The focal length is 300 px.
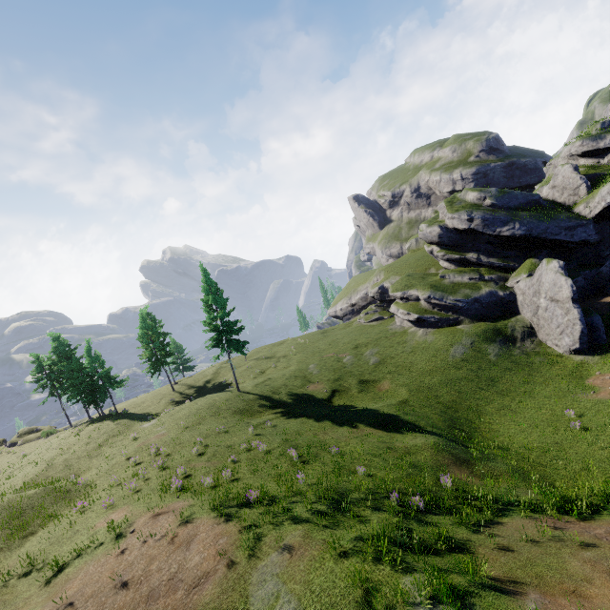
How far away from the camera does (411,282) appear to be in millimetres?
42875

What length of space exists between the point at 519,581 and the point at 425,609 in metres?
3.41

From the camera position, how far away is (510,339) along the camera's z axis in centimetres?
3284

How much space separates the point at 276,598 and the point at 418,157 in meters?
82.5

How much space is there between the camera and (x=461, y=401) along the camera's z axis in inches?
1073

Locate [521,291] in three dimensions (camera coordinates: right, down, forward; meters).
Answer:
(24.15, -1.54, 33.97)

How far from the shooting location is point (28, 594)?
1335 centimetres

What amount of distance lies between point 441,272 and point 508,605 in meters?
38.3

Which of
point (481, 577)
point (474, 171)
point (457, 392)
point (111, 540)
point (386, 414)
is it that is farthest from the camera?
point (474, 171)

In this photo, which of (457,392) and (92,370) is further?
(92,370)

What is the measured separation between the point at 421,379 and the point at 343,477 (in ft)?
57.9

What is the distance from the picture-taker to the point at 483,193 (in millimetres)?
38031

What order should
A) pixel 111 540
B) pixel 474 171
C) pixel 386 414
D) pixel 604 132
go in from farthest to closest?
1. pixel 474 171
2. pixel 604 132
3. pixel 386 414
4. pixel 111 540

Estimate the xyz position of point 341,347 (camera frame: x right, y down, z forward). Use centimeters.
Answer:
(517, 598, 4300)

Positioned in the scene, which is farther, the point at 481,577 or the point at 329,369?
the point at 329,369

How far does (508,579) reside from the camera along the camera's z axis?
353 inches

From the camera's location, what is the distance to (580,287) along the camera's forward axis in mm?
33125

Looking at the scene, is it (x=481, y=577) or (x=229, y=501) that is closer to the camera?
(x=481, y=577)

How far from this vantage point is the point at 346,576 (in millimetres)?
9312

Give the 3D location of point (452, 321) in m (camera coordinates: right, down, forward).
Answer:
(17.98, 2.04, 37.25)

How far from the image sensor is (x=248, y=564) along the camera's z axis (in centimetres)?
1075

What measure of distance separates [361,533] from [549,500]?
9691mm

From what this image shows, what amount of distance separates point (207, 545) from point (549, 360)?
32120 millimetres
